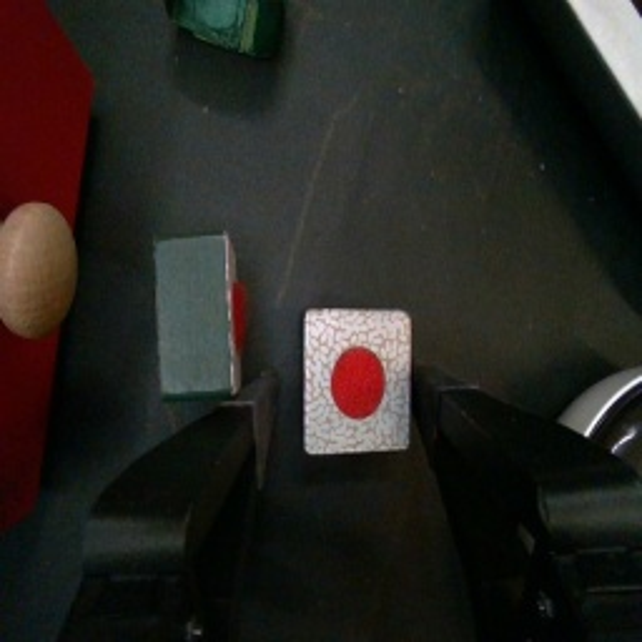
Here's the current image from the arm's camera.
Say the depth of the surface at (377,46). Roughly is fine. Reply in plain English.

Around 161mm.

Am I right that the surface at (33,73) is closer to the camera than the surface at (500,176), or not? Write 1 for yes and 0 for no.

1

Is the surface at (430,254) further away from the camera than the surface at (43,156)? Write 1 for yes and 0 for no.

1

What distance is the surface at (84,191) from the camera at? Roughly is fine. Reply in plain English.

144mm.

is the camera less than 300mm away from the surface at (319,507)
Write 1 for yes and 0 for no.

1

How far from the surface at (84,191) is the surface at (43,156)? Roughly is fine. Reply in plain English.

Around 30mm, point to point.

